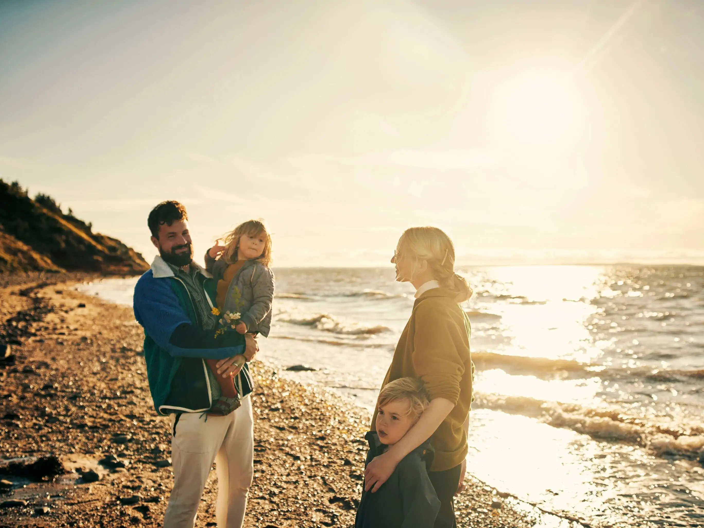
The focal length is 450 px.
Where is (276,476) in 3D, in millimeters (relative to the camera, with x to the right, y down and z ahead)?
(-878, 2466, 5265)

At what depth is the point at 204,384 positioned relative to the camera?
8.74 feet

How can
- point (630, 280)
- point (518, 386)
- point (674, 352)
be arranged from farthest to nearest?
point (630, 280), point (674, 352), point (518, 386)

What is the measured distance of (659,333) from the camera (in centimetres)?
2025

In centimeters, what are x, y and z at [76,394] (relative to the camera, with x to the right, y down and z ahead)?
(-485, 230, 809)

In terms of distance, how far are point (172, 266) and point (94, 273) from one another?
76415 millimetres

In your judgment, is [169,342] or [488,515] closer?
[169,342]

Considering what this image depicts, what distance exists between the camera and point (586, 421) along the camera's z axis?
319 inches

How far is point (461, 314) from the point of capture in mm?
2326

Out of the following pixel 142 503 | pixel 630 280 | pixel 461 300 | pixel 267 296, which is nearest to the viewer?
pixel 461 300

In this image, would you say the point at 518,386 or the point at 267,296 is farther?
the point at 518,386

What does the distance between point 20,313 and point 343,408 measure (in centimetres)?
1607

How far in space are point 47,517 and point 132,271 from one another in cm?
8187

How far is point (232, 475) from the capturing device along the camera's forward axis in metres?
3.08

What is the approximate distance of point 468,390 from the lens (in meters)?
2.35

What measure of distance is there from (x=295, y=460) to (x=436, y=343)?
439 centimetres

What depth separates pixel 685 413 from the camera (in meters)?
9.22

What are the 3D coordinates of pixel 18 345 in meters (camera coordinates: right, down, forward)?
(-8.80, 2.15, 12.14)

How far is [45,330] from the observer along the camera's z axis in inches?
585

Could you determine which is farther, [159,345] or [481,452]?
[481,452]

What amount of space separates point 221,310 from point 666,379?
43.5 ft

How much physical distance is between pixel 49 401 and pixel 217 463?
605cm

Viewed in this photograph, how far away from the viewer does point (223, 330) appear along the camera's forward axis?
2.79 metres
